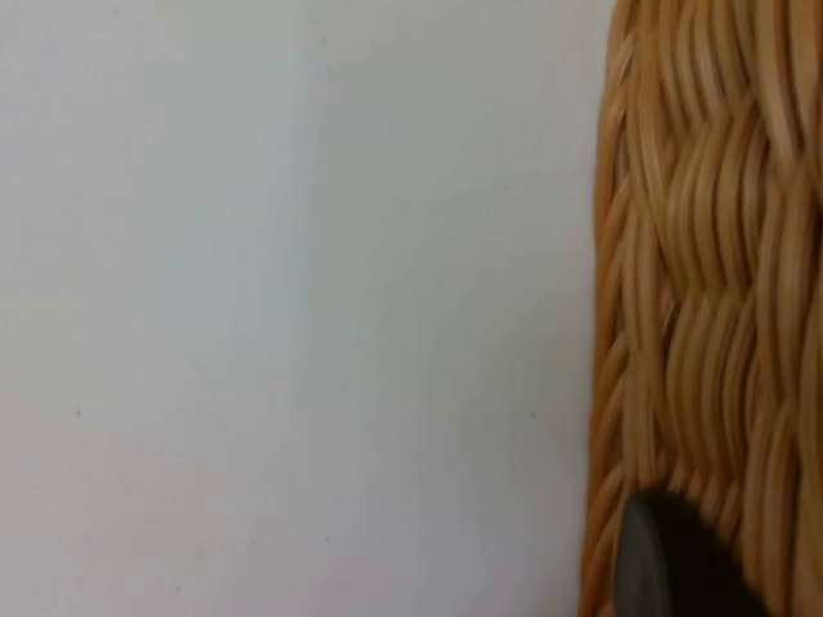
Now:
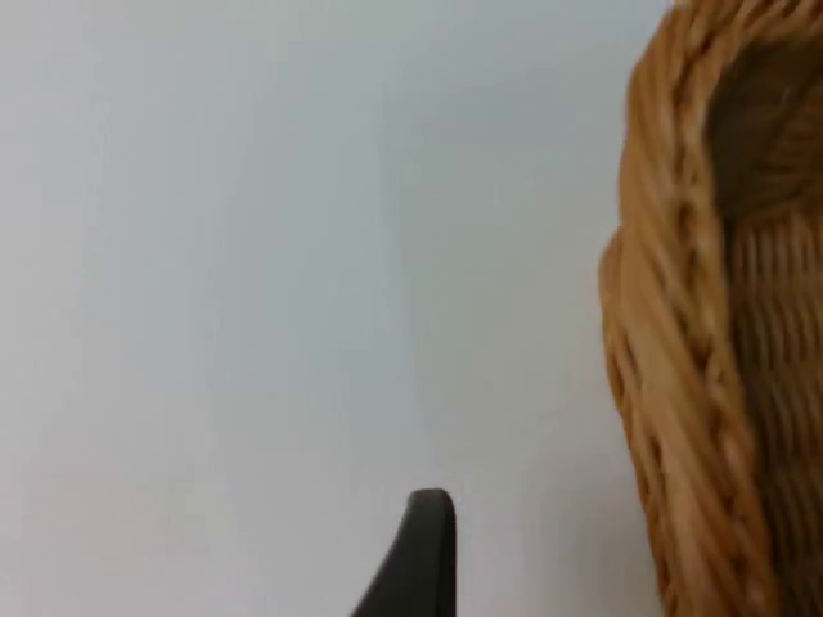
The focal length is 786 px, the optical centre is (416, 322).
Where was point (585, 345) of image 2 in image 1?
[559, 106]
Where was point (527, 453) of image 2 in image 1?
[444, 240]
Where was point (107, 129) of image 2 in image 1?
out of view
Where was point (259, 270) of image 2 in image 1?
out of view
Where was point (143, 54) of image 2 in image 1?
out of view
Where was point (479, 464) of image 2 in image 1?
[371, 237]
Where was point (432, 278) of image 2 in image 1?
out of view
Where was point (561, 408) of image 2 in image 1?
[504, 188]
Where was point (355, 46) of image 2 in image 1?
out of view
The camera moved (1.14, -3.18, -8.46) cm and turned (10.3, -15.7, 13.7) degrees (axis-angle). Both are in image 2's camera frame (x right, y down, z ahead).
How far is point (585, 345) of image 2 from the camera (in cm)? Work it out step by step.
In image 1: (559, 106)
Lens distortion: small
Without the rotation = (559, 106) rotated by (-10.3, 15.7, -13.7) degrees = (744, 185)
Shift in y = 185 - 345 = -160 px
Pixels from centre = 185 - 322 = -137 px
Depth = (focal length * move down - pixels from centre * move ahead) / shift = (786 * (-3.18) - (-137) * (-8.46)) / (-160) = (-2499.48 - 1159.02) / (-160) = -3658.5 / (-160) = 22.9 cm
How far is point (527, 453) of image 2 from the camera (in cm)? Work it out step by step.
In image 1: (444, 240)
Lens distortion: small
Without the rotation = (444, 240) rotated by (-10.3, 15.7, -13.7) degrees = (661, 350)
Shift in x = 661 - 527 = 134 px
Pixels from centre = 661 - 416 = 245 px
Depth = (focal length * move right - pixels from centre * move ahead) / shift = (786 * 1.14 - 245 * (-8.46)) / 134 = (896.04 - (-2072.7)) / 134 = 2968.74 / 134 = 22.2 cm
